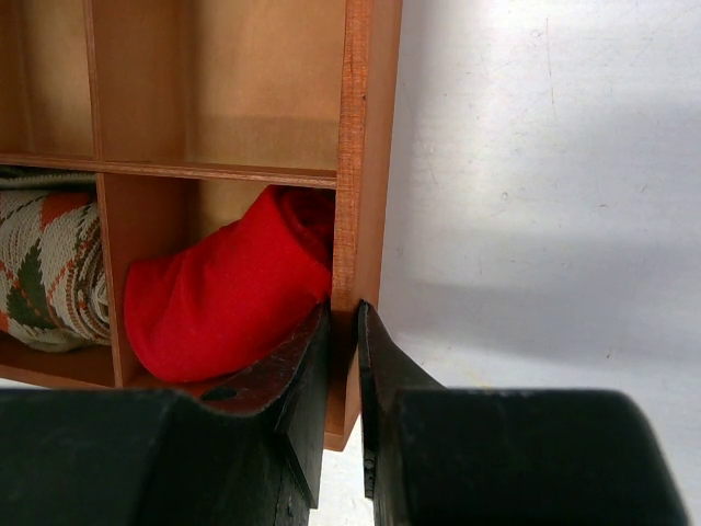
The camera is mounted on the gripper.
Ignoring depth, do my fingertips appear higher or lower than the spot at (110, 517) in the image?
higher
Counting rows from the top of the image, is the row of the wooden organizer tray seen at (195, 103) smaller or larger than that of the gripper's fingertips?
smaller
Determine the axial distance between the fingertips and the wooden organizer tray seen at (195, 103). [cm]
7.7 cm
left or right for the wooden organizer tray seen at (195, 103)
left
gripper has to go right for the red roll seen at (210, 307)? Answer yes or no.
no
